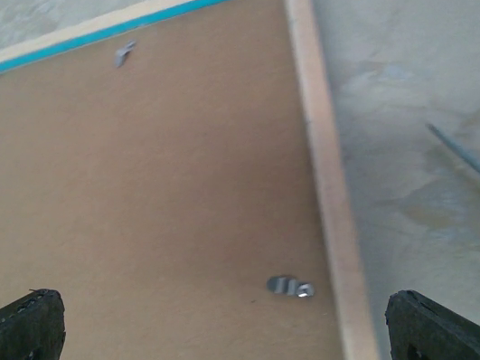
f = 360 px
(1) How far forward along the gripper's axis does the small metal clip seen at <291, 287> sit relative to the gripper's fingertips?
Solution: About 71 mm
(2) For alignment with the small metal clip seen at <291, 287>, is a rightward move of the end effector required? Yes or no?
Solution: Yes
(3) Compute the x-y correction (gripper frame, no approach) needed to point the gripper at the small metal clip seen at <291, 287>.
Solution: Right 34 mm / down 55 mm
